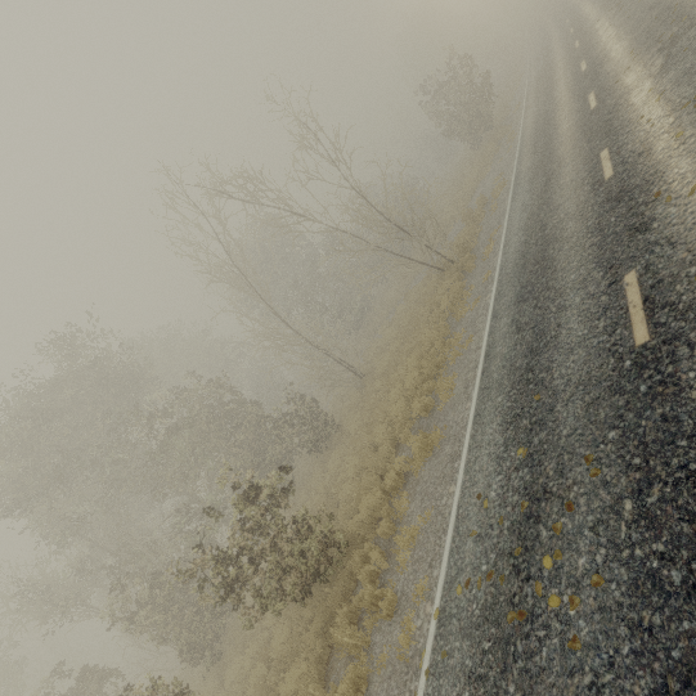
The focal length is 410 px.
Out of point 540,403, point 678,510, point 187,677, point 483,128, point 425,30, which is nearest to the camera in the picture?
point 678,510

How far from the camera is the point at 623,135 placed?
28.5 ft

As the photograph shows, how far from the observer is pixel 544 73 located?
2216 cm

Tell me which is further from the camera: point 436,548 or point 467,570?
point 436,548

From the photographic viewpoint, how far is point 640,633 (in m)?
3.34

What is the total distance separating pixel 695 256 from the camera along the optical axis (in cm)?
498

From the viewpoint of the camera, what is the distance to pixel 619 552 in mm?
3848

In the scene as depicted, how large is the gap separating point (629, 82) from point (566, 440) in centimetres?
1008

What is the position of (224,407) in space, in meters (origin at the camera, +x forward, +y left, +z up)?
(19.27, 5.73, -2.72)

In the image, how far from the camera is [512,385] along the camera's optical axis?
729 cm

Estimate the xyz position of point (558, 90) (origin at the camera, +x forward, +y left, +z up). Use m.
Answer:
(16.65, -8.71, 10.63)

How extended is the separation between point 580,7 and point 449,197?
12.6 meters

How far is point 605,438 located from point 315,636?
7665mm

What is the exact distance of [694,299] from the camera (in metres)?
4.64

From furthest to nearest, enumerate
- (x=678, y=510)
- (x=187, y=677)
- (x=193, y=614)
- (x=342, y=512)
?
(x=187, y=677), (x=193, y=614), (x=342, y=512), (x=678, y=510)

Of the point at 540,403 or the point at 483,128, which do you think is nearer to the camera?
the point at 540,403

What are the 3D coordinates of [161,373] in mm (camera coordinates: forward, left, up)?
(30066, 13554, -1812)

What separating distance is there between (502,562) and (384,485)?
17.9ft

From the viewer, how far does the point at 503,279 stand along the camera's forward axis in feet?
35.0

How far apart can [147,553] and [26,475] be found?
5476mm

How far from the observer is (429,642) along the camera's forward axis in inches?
225

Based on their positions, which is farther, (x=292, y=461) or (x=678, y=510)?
(x=292, y=461)
